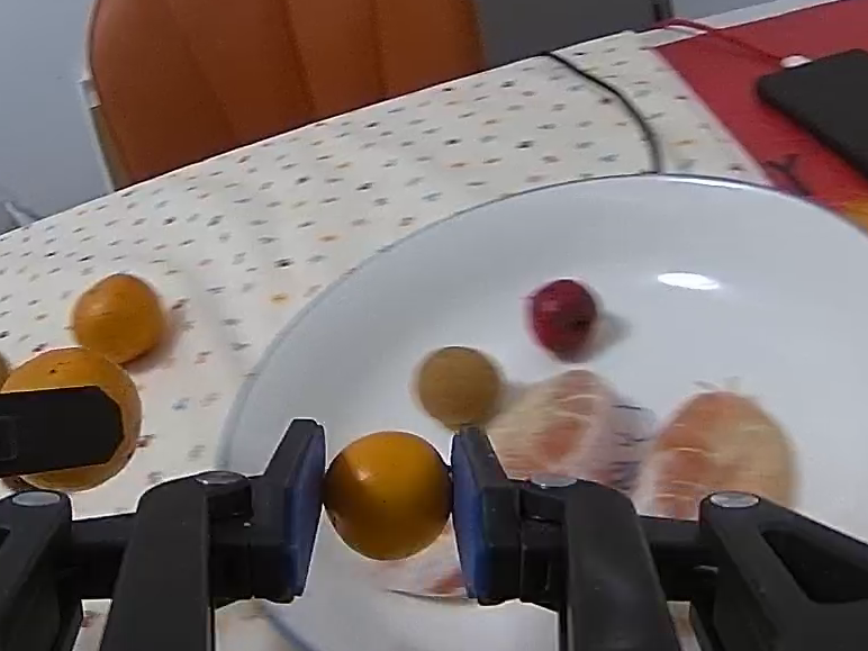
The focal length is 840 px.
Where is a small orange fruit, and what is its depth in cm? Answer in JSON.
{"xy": [385, 491], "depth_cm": 11.9}
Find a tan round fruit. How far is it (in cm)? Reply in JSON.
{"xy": [454, 385], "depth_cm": 26.1}
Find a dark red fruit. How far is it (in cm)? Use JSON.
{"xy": [560, 308], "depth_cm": 27.5}
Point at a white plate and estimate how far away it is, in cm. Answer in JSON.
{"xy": [722, 283], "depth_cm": 27.2}
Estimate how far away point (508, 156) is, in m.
0.44
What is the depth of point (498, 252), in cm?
31.0
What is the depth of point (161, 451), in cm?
31.5
